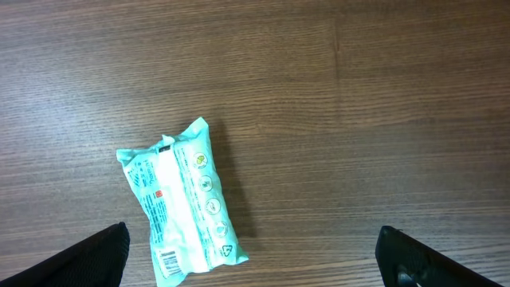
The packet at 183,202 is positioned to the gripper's left.
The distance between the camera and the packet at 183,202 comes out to 20.6 cm.
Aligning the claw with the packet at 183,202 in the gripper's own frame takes 5.5 cm left and 5.8 cm down.
